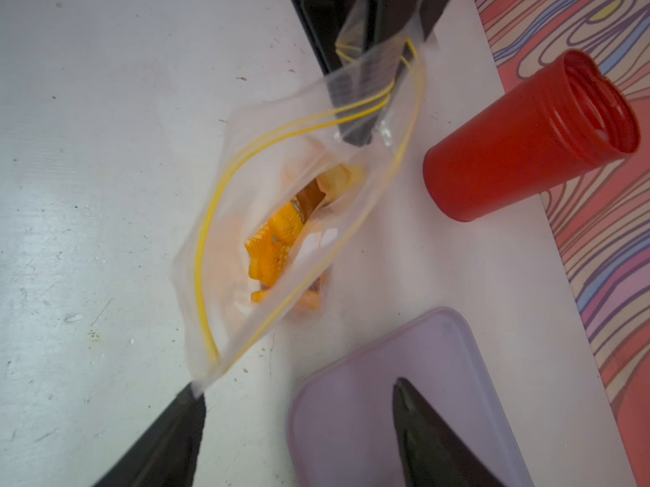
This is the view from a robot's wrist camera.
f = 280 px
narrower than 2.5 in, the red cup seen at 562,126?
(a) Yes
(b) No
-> (b)
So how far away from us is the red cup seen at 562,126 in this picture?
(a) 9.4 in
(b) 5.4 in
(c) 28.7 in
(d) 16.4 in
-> (a)
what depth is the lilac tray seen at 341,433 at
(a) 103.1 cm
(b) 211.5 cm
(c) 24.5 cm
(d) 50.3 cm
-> (c)
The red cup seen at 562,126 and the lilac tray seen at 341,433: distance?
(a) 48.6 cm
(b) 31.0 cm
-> (b)
